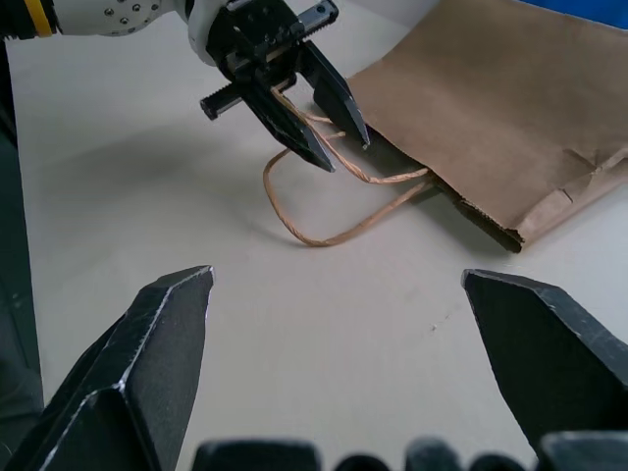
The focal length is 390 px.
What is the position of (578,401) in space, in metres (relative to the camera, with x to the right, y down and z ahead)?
(0.046, 0.028, 0.065)

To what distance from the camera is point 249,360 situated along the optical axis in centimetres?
18.1

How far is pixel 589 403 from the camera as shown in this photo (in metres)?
0.06

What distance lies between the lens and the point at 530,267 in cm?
19.7

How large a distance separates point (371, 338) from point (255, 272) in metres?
0.07

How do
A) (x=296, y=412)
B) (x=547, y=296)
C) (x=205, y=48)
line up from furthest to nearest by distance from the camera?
(x=205, y=48)
(x=296, y=412)
(x=547, y=296)

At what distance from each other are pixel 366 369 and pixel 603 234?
0.15m

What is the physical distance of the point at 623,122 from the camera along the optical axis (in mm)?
219

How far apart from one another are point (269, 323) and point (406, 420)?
77 mm

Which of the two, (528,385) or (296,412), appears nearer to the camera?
(528,385)

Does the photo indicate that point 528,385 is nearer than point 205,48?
Yes

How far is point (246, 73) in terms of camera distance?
0.726 ft

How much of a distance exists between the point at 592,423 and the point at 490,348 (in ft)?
0.10

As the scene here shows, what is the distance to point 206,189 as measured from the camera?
0.26 metres

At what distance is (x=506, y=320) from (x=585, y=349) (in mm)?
21

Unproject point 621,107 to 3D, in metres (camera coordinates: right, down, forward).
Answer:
(0.182, -0.075, 0.223)

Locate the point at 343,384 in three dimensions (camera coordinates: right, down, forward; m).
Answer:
(0.015, 0.065, 0.169)

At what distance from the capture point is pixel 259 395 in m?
0.17

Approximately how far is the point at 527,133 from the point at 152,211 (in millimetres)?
249

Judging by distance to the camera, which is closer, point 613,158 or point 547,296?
point 547,296

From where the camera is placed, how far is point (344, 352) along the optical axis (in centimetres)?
17.9

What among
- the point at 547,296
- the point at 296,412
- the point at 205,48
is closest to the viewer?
the point at 547,296

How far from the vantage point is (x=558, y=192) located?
0.21m
